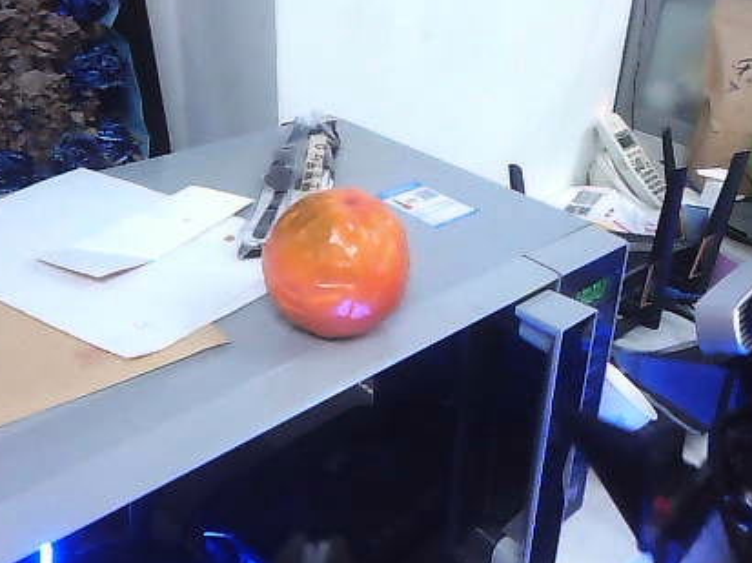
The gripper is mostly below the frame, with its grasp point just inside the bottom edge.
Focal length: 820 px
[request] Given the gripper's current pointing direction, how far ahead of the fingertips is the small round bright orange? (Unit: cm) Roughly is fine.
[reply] 28cm.
